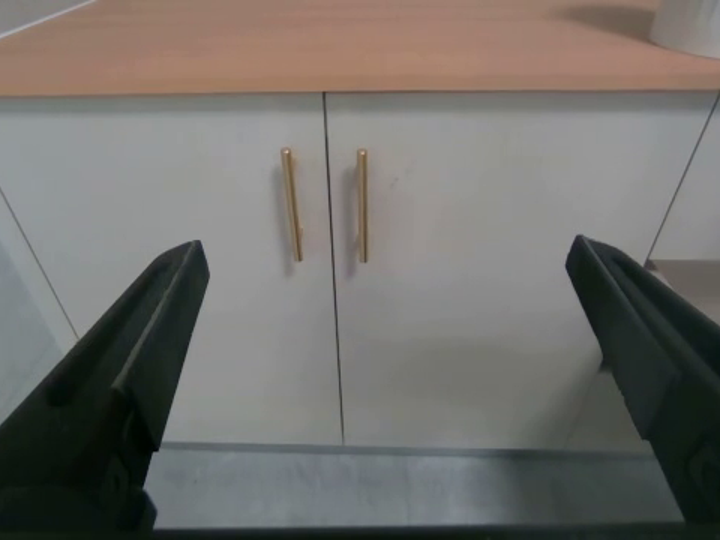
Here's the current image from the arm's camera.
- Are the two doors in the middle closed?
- Yes, both are closed.
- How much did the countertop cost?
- The photo doesn't show what the countertop cost.
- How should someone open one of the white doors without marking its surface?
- Pull gently on its handle.
- Check whether the point at 567,110 lies at a greater depth than the cabinet doors located at 476,270. Reply YES or NO.
- NO
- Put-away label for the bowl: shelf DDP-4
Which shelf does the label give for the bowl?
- Shelf DDP-4
